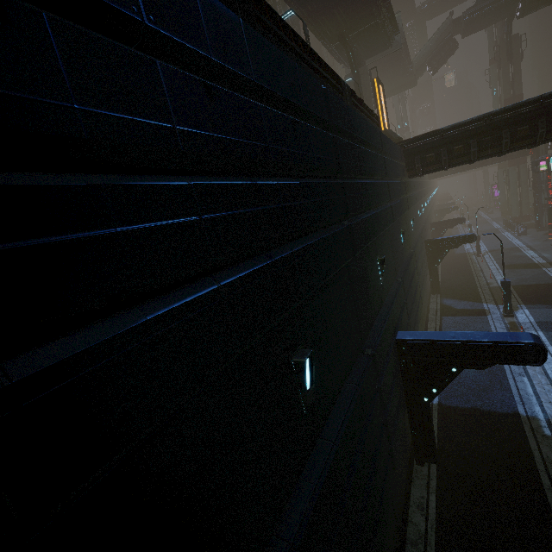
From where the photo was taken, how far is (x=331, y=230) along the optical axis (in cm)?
519

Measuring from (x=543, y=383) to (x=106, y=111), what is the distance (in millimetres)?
17397

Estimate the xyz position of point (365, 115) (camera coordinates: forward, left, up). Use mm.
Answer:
(11688, -3780, 6812)

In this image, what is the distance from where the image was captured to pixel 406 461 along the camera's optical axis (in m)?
9.72

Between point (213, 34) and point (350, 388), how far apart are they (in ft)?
19.2

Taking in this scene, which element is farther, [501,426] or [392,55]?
[392,55]

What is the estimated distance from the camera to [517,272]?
2511 centimetres

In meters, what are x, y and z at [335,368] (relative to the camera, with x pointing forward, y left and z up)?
(5.14, -1.10, -1.73)

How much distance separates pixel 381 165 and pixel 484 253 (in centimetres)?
3166

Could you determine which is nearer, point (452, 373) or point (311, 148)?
point (311, 148)

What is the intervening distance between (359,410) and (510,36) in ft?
193

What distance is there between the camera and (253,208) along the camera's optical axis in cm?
309

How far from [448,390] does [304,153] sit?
13.7 m

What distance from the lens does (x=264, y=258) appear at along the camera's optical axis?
3273mm

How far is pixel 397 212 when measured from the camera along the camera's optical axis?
1213 centimetres

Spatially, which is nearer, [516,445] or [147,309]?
[147,309]

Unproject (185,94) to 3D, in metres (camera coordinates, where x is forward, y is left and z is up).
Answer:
(2.40, 0.79, 1.58)

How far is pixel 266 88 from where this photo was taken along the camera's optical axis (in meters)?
3.62

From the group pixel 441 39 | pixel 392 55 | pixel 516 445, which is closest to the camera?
pixel 516 445

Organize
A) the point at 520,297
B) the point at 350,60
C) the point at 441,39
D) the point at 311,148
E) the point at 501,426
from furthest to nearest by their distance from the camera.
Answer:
the point at 441,39, the point at 350,60, the point at 520,297, the point at 501,426, the point at 311,148

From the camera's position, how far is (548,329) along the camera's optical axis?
51.9 ft

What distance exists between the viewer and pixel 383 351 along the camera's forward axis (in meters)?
7.53

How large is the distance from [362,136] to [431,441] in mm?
10286
